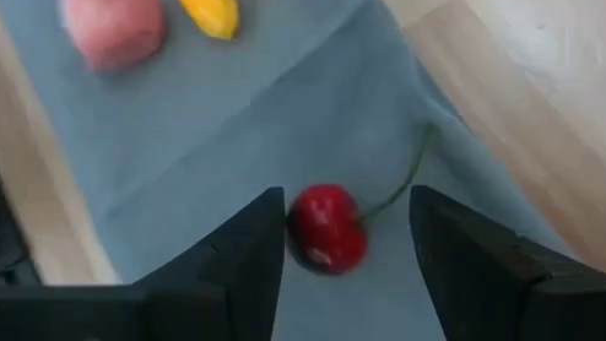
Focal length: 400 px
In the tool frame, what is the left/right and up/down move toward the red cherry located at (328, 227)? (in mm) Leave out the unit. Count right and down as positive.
(-6, 4)

